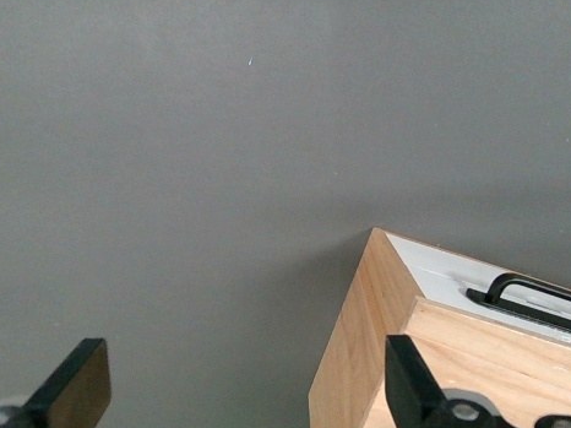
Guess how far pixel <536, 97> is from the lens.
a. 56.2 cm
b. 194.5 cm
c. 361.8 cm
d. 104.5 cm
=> a
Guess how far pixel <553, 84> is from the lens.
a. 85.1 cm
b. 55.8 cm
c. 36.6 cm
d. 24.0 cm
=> b
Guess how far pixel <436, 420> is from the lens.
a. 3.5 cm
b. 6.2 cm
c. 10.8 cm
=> c
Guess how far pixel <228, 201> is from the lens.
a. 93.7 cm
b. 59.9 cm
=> b
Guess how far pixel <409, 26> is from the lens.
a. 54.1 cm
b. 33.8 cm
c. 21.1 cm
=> a
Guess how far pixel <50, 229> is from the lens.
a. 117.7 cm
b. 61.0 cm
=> b
